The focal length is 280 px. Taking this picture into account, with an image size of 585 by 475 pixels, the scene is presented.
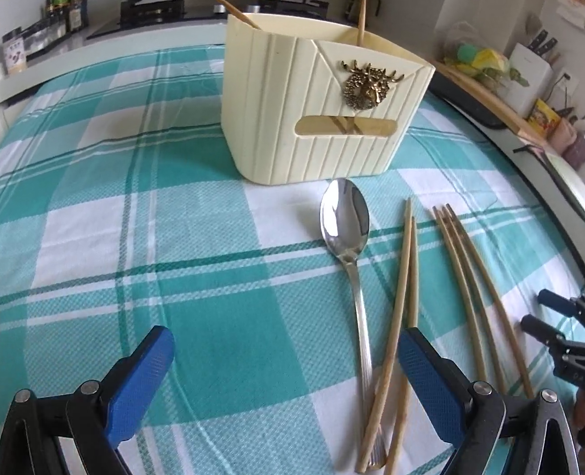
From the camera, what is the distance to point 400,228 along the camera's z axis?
0.755 ft

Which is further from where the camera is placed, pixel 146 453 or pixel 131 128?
pixel 131 128

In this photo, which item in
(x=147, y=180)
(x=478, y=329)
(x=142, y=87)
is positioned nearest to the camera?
(x=478, y=329)

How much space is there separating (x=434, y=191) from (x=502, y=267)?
115 mm

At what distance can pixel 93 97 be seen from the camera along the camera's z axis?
299 mm

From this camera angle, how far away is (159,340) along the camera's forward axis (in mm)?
94

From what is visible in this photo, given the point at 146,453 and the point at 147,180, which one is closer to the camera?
the point at 146,453

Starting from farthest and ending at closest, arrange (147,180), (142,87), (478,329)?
1. (142,87)
2. (147,180)
3. (478,329)

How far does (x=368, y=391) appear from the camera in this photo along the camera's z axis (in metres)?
0.140

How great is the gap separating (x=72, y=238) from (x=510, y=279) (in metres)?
0.407

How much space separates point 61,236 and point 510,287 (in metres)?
0.415

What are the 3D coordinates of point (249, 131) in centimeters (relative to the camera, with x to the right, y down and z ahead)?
(-3.2, -7.9, 19.4)

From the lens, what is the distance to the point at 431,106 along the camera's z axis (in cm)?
47.7

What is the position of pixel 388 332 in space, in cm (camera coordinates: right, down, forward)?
(6.4, 6.2, 16.7)

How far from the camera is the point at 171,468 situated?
94 millimetres

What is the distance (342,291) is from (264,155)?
4.55 inches

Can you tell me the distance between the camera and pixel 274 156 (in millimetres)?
206

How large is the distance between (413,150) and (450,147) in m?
0.099

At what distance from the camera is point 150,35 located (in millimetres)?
389

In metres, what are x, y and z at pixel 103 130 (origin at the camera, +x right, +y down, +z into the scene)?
(-0.217, -0.128, 0.247)

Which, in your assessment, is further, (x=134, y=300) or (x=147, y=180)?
(x=147, y=180)

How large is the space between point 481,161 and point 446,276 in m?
0.304

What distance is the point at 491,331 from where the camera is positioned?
17.5 centimetres
